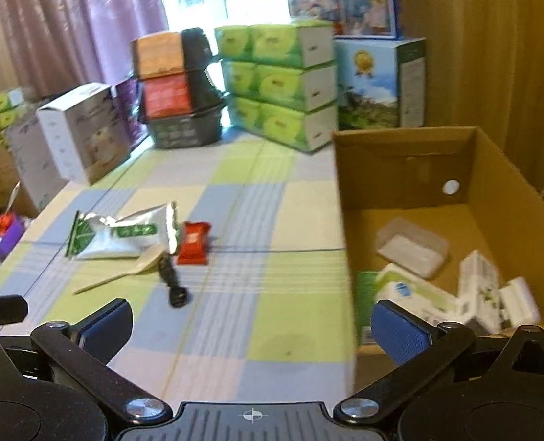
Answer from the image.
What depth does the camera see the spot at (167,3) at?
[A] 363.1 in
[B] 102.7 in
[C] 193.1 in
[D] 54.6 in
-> [D]
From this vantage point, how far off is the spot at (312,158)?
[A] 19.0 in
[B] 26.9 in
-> [B]
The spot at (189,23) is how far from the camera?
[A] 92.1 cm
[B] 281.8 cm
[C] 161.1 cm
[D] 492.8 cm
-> [C]
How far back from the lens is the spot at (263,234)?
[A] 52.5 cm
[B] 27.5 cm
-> [A]
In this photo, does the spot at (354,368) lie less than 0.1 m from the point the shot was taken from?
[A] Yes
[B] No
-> [B]
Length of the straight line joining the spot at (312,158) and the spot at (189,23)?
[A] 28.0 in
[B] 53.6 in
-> [B]
